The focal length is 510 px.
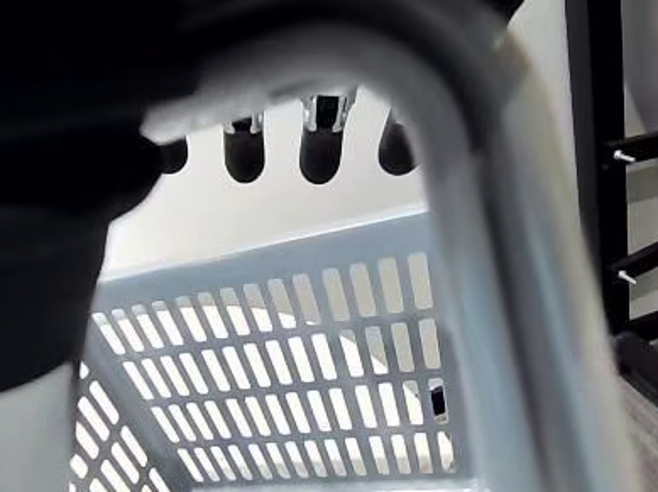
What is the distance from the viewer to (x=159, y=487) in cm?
33.2

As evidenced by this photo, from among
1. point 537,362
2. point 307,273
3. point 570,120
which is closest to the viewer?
point 537,362

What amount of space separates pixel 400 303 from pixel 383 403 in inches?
2.61

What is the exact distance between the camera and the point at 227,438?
33.6 centimetres

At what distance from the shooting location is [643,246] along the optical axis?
76.1 cm

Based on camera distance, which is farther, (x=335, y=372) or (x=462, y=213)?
(x=335, y=372)

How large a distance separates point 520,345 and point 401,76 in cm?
3.5

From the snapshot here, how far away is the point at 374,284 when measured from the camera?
277 millimetres

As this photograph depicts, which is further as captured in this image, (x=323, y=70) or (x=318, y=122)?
(x=318, y=122)

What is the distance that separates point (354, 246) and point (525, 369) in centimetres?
20.6

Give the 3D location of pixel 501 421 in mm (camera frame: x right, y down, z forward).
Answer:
(21, 22, 70)

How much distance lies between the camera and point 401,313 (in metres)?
0.279

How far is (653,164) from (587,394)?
0.762 meters

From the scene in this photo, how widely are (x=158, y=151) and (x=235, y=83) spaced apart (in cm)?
1.3

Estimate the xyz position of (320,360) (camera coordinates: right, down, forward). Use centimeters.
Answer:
(-0.5, 6.7, 30.3)

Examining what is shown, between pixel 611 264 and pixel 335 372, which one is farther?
pixel 611 264

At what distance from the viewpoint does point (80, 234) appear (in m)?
0.057

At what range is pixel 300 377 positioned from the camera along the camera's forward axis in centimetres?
31.1

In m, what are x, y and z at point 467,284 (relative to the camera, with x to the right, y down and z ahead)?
(0.017, 0.005, 0.070)

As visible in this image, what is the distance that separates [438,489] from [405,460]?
0.027m

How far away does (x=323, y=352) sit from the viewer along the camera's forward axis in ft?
0.974

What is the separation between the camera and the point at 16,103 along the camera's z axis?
4.6 centimetres

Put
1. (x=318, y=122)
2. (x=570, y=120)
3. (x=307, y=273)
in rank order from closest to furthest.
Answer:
(x=318, y=122) → (x=307, y=273) → (x=570, y=120)
